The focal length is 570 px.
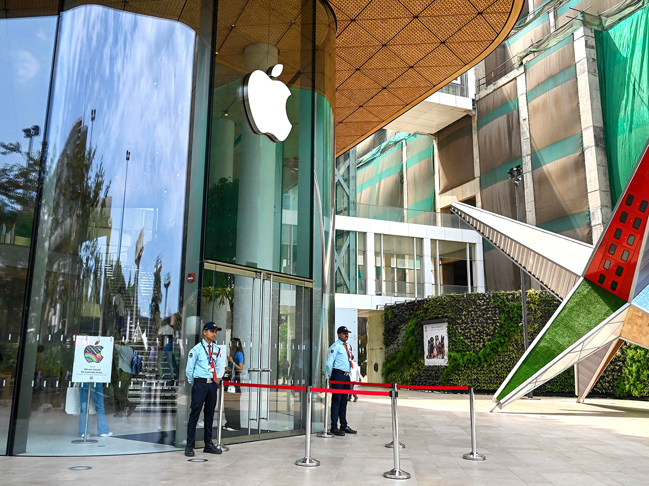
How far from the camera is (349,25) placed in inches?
482

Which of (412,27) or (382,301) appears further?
(382,301)

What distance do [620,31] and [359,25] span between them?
19887 millimetres

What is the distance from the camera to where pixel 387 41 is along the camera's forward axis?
510 inches

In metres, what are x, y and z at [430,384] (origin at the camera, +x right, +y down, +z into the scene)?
(4.60, 6.16, 24.80)

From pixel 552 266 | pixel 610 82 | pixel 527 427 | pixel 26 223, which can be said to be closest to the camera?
pixel 26 223

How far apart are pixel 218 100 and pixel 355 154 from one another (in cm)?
2898

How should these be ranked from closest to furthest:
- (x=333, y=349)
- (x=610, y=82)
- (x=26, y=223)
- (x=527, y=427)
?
(x=26, y=223), (x=333, y=349), (x=527, y=427), (x=610, y=82)

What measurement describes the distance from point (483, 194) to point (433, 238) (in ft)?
14.2

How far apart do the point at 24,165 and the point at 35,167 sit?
7.4 inches

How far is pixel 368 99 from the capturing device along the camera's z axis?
51.7ft

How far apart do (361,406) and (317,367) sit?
788cm

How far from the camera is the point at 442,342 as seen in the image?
79.5ft

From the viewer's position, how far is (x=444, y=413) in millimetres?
14555

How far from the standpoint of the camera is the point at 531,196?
30.9 m

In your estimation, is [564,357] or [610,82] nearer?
[564,357]

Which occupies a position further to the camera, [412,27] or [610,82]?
[610,82]

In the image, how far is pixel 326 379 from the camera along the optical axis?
9.83 metres

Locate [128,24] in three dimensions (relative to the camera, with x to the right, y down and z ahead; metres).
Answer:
(-2.74, -3.06, 7.95)

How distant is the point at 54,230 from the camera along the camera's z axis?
7.21 m

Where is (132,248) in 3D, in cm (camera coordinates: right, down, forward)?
(-253, 7, 749)

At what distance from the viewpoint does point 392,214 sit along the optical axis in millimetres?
32719

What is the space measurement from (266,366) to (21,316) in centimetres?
355
